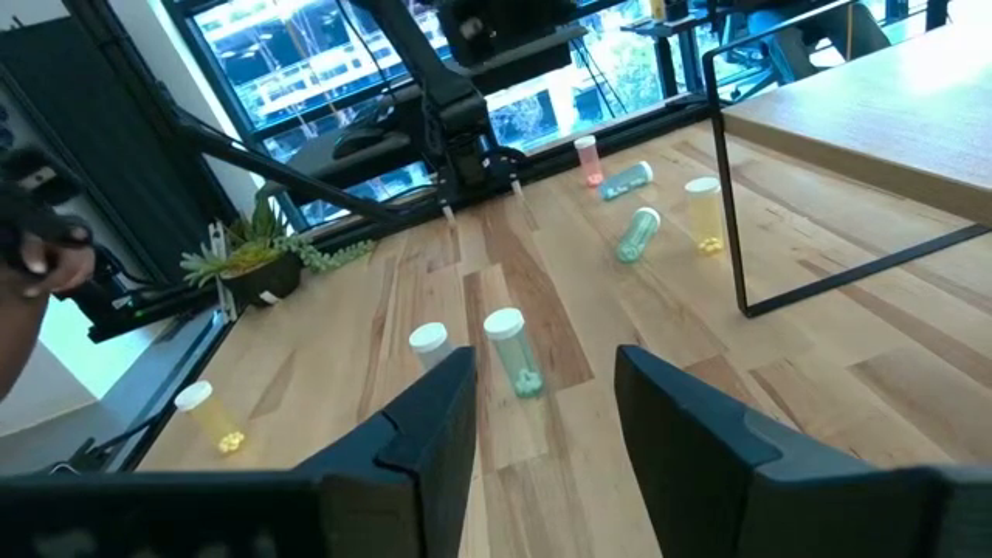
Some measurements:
TCP to the white cap seen at (504, 323) along tool axis: 21 cm.
